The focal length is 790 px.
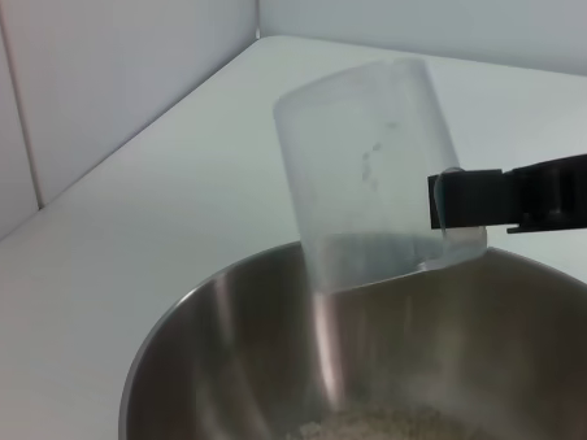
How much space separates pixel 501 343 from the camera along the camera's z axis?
38.2 cm

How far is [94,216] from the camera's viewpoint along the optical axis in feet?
1.874

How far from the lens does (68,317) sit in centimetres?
47.6

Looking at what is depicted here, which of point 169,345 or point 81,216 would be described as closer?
point 169,345

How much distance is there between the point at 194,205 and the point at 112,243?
0.071 meters

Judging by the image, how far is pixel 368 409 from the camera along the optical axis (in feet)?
1.310

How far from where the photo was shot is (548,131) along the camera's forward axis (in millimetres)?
681

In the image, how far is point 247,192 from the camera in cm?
60.0

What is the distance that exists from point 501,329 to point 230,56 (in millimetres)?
528

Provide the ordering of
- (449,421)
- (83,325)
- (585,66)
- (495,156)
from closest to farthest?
(449,421)
(83,325)
(495,156)
(585,66)

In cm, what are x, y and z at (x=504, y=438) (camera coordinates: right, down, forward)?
(10.0, 10.4, 37.8)

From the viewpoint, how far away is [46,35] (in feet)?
1.785

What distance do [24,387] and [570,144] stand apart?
468 mm

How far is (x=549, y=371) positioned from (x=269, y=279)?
0.136 meters

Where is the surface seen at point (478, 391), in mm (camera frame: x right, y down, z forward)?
(90, 84, 388)

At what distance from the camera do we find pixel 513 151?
2.141ft

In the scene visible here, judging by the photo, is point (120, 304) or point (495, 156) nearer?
point (120, 304)

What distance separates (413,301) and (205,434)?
12.2 centimetres

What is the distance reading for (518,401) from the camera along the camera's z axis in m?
0.377

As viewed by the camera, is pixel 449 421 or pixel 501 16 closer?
pixel 449 421

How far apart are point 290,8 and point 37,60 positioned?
1.244 feet

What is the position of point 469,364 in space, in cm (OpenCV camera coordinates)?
(8.6, 7.1, 39.0)

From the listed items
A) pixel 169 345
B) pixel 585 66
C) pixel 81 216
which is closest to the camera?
pixel 169 345
